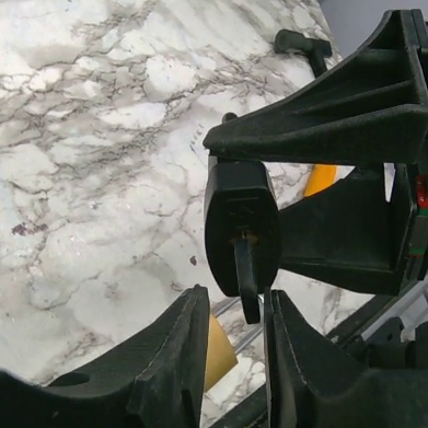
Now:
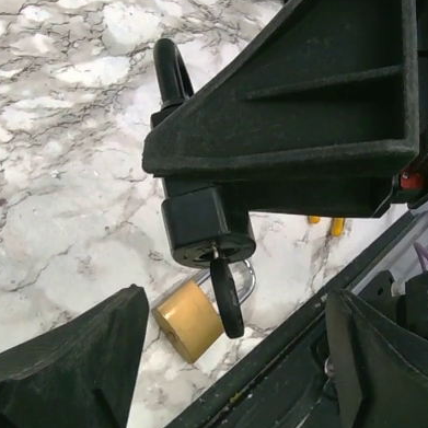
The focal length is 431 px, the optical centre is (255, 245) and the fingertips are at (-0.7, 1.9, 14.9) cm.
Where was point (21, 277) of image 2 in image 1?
[54, 297]
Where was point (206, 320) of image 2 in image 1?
[220, 351]
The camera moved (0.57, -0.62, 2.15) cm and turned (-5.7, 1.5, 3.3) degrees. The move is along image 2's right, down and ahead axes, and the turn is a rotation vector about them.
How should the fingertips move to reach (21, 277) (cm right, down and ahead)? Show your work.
In image 1: (54, 297)
Lens distortion: small
Without the rotation = (54, 297) rotated by (5.7, -1.5, -3.3) degrees = (44, 266)
Shift in x = 44 - 21 = 23 px
Pixels from centre = 44 - 255 = -211 px
Depth = (focal length * move right - pixels from centre * move ahead) / shift = (431 * 0.57 - (-211) * 2.15) / 23 = (245.67 - (-453.65)) / 23 = 699.32 / 23 = 30.4 cm
Right of the camera ≈ -16.7 cm
Down from the camera ≈ 2.3 cm
From the fingertips = (right, down, depth) - fingertips = (-16.7, 2.3, 30.4) - (-0.7, 1.9, 14.9) = (-16.0, 0.4, 15.5) cm
Between the fingers? no
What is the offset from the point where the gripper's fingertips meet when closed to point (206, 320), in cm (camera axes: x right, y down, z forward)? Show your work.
In image 1: (220, 351)
Lens distortion: small
Without the rotation = (220, 351) rotated by (5.7, -1.5, -3.3) degrees = (214, 309)
Shift in y = 309 - 320 = -11 px
Pixels from centre = 309 - 245 = 64 px
Depth = (focal length * move down - pixels from centre * move ahead) / shift = (431 * (-0.62) - 64 * 2.15) / (-11) = (-267.22 - 137.6) / (-11) = -404.82 / (-11) = 36.8 cm
Right of the camera = (x - centre x) * depth / focal length = (206 - 255) * 36.8 / 431 = -4.2 cm
Down from the camera = (y - centre y) * depth / focal length = (320 - 245) * 36.8 / 431 = 6.4 cm
From the fingertips = (right, down, depth) - fingertips = (-4.2, 6.4, 36.8) - (-0.7, 1.9, 14.9) = (-3.5, 4.5, 21.9) cm
Between the fingers? no
